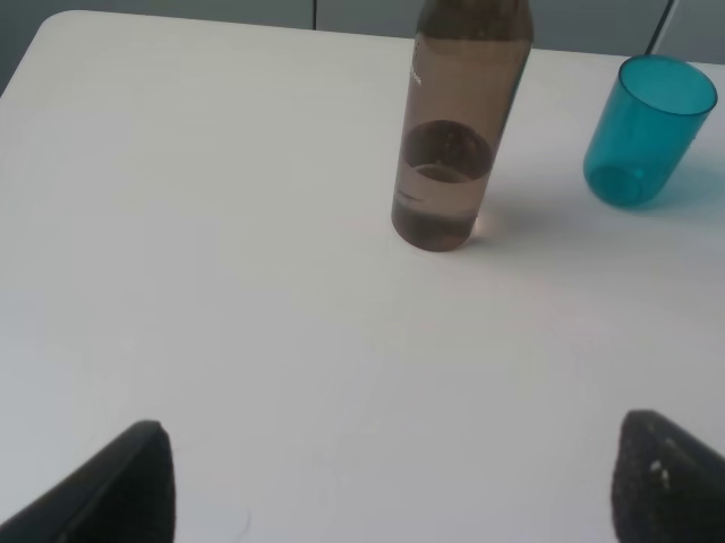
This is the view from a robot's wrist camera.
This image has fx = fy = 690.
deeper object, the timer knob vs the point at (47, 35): Not visible
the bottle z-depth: 41.8 cm
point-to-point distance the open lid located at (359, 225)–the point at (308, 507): No open lid in this image
